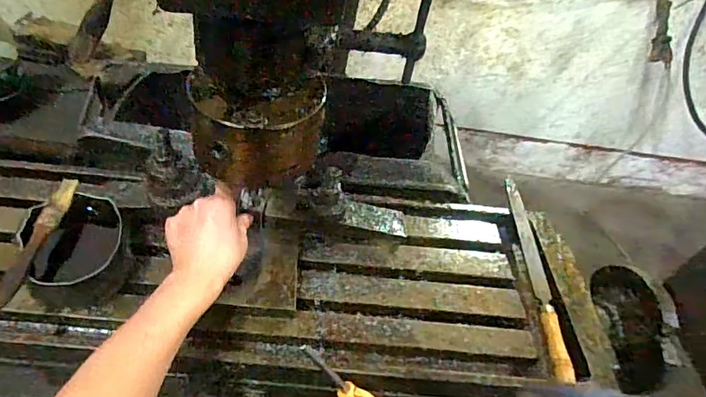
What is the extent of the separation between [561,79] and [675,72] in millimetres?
327

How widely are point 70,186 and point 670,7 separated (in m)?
1.685

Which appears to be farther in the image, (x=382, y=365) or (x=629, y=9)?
(x=629, y=9)

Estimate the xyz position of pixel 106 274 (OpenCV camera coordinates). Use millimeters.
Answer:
(-259, 80, 474)

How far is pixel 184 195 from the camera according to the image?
19.72 inches

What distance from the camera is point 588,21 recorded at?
1.631m

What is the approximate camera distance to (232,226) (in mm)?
457

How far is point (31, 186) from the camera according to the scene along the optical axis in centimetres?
59.0

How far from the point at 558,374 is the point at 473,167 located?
1.708 m

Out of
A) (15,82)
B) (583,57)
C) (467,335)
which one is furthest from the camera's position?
(583,57)

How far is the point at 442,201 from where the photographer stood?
654mm

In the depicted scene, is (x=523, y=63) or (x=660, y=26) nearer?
(x=660, y=26)

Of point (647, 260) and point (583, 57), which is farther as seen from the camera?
point (647, 260)

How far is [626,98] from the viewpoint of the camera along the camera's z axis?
1.839 m

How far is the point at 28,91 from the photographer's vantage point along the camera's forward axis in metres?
1.240

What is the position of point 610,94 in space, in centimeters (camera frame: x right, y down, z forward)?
(90.5, -37.7, 182.9)

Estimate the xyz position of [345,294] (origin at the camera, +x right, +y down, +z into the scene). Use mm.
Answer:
(-12, 105, 530)

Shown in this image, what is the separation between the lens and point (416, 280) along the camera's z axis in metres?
0.577

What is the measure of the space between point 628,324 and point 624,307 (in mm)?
20

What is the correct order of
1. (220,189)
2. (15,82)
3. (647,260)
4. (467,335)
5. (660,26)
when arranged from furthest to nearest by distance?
(647,260), (660,26), (15,82), (467,335), (220,189)

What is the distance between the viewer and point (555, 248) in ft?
2.082

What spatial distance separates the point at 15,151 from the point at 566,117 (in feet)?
6.270

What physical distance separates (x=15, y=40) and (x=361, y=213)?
1198 mm
